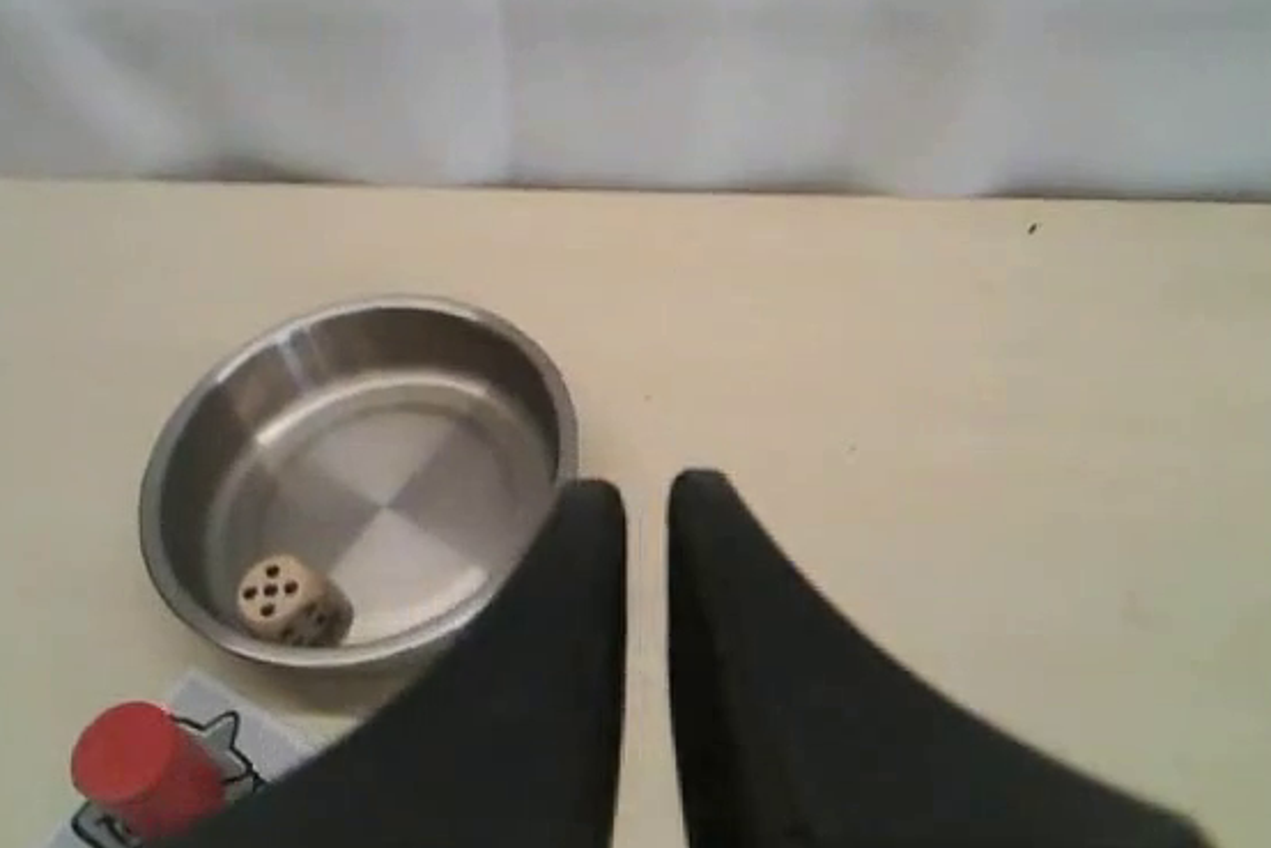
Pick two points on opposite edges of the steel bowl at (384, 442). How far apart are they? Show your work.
Real size ~ 17.4 cm
Opposite edges: (234, 653), (465, 307)
Size in the image = sqrt((465 - 234)**2 + (653 - 307)**2) = 416 px
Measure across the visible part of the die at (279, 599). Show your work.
Real size ~ 4.2 cm
Opposite edges: (237, 599), (345, 599)
Size in the image = 345 - 237 = 108 px
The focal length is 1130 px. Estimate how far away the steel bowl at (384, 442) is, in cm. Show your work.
Depth = focal length * real size / size in the image = 1130 * 17.4 / 416 = 47.3 cm
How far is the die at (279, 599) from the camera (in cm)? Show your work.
Depth = focal length * real size / size in the image = 1130 * 4.2 / 108 = 43.9 cm
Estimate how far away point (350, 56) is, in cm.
58.1
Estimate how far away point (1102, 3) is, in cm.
50.9
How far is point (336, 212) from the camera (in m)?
0.63
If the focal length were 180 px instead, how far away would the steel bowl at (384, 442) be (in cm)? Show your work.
Depth = focal length * real size / size in the image = 180 * 17.4 / 416 = 7.5 cm
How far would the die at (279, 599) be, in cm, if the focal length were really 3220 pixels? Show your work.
Depth = focal length * real size / size in the image = 3220 * 4.2 / 108 = 125.2 cm
